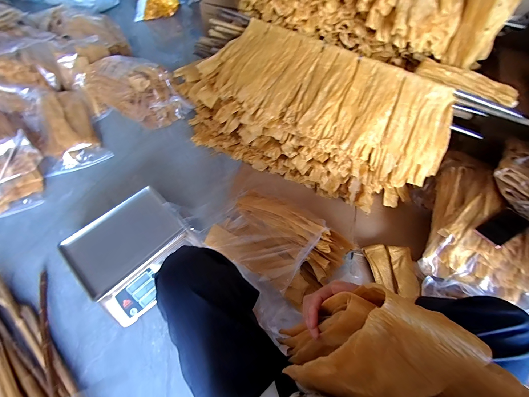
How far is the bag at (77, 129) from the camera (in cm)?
98.7
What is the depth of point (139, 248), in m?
0.697
